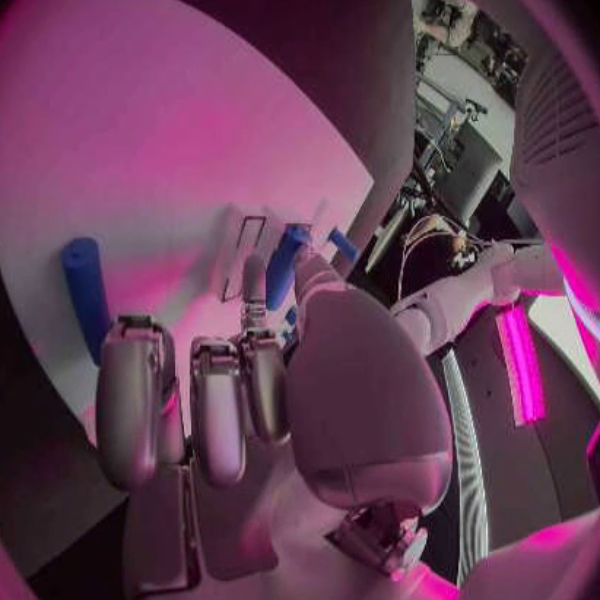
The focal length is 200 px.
viewer distance to the surface at x=438, y=162: 1.120 meters
closer: the surface at x=175, y=168 or the surface at x=283, y=123: the surface at x=175, y=168
depth to the surface at x=425, y=340: 0.328 meters
camera-to-surface at x=219, y=224 distance: 0.105 meters
depth at the surface at x=304, y=136: 0.116 meters
lens-to-surface at x=361, y=229 distance: 0.427 meters
